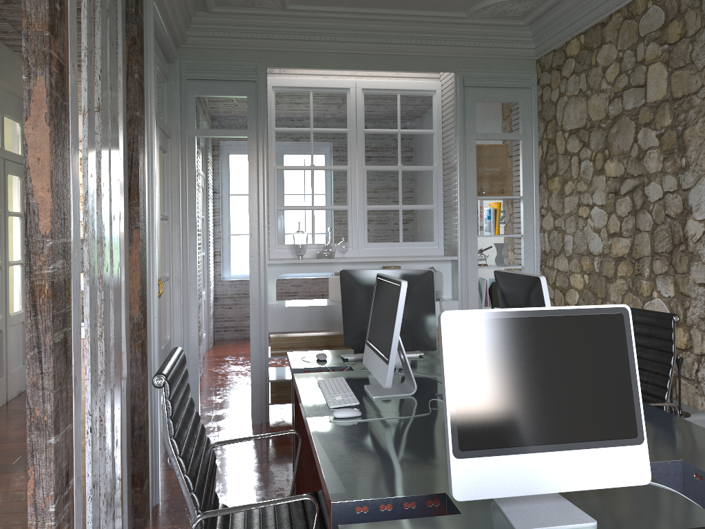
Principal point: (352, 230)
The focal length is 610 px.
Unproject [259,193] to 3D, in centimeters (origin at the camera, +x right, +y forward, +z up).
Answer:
(-69, 454, 28)

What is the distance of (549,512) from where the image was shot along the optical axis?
1428 mm

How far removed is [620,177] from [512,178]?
1.61 metres

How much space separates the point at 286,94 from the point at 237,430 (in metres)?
2.62

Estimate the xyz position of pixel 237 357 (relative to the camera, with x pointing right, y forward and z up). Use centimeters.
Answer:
(-131, 696, -145)

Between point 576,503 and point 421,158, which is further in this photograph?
point 421,158

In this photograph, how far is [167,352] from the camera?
13.4 feet

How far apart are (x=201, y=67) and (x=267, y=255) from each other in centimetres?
147

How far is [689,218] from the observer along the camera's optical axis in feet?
10.6

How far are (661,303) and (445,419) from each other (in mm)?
2581

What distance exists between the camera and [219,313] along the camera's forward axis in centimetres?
820

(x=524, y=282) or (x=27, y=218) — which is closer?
(x=27, y=218)

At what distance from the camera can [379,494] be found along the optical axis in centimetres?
155

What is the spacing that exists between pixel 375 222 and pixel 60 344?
3.55 metres

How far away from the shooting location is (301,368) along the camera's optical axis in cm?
304

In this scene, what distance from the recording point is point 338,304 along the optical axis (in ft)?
15.3

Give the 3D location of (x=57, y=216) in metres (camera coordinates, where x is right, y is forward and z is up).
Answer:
(-0.81, 1.67, 0.04)

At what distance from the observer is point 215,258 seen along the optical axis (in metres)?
8.18

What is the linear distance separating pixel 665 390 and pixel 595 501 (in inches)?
54.1

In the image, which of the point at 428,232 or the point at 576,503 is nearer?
the point at 576,503

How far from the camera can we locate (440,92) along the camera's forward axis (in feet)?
16.9

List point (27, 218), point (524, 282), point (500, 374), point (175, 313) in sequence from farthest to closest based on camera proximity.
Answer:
point (175, 313) > point (524, 282) > point (27, 218) > point (500, 374)

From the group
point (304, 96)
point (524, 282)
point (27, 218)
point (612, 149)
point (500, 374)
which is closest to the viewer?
point (500, 374)
